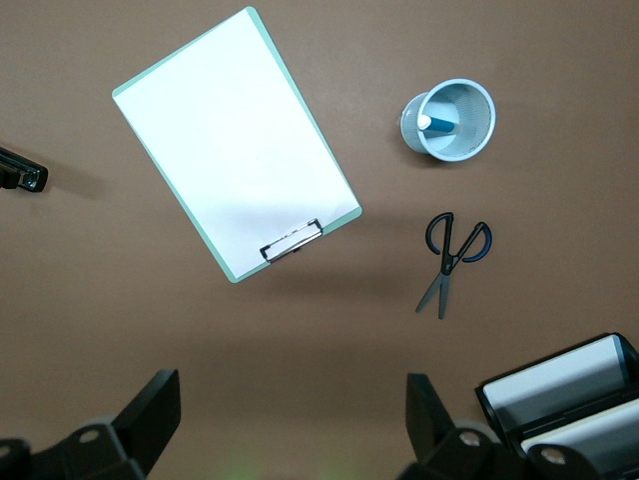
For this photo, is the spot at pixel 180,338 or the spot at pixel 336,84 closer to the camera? The spot at pixel 336,84 sits closer.
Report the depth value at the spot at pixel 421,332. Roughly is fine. Its depth is about 602 millimeters.
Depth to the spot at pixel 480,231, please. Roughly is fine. Its depth is about 564 millimeters.
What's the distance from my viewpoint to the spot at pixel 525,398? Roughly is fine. 608 millimeters.
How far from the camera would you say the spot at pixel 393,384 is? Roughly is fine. The spot at pixel 393,384 sits about 623 millimeters away.
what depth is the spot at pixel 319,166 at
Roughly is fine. Looks like 539 millimeters.
